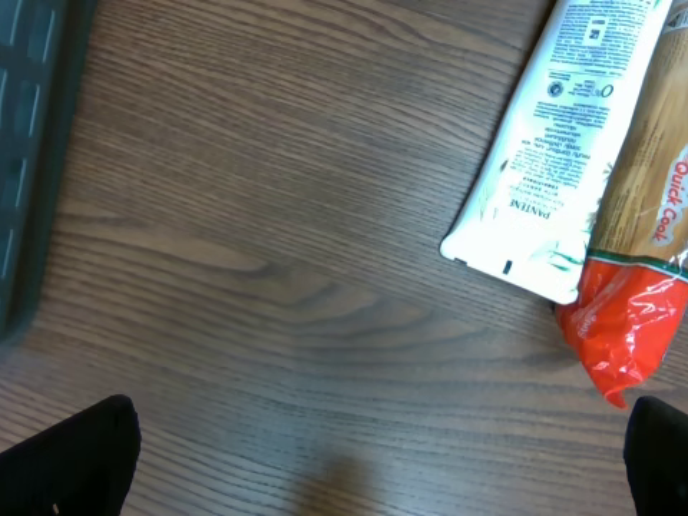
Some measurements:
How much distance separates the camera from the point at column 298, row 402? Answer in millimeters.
282 millimetres
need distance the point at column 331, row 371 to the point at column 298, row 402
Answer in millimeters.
27 millimetres
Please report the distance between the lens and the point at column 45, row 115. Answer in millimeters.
249 millimetres
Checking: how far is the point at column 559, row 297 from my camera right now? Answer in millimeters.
234 millimetres
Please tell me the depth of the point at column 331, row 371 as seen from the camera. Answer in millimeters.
280 millimetres
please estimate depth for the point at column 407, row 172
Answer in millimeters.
269 millimetres
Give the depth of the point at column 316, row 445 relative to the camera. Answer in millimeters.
283 millimetres
